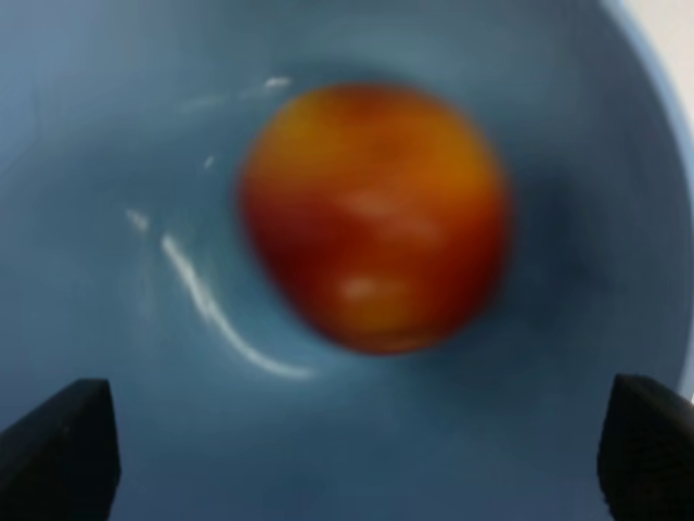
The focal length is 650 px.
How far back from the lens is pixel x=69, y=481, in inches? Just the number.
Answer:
4.0
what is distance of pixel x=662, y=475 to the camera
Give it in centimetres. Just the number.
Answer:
10.2
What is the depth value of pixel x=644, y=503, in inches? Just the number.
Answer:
4.2
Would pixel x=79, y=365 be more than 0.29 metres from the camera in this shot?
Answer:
Nope
